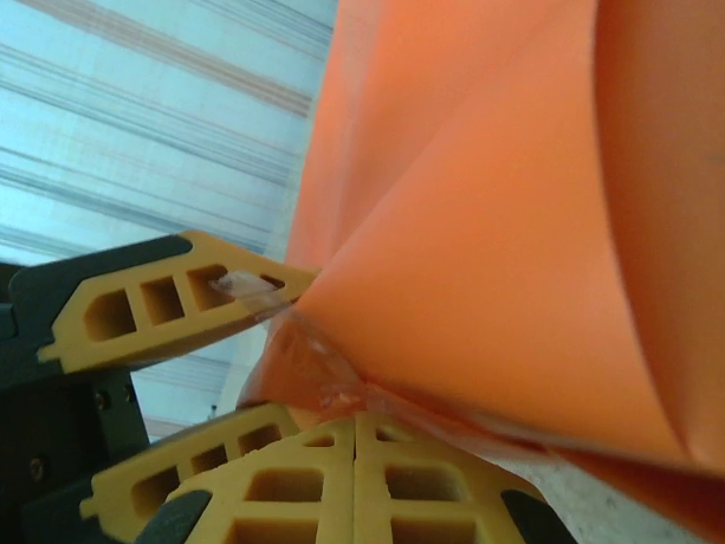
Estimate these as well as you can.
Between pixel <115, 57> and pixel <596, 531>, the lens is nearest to pixel <596, 531>.
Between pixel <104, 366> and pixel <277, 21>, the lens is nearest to pixel <104, 366>.
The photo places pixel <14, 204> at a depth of 0.58 m.
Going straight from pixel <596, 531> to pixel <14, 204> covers 0.70 m.
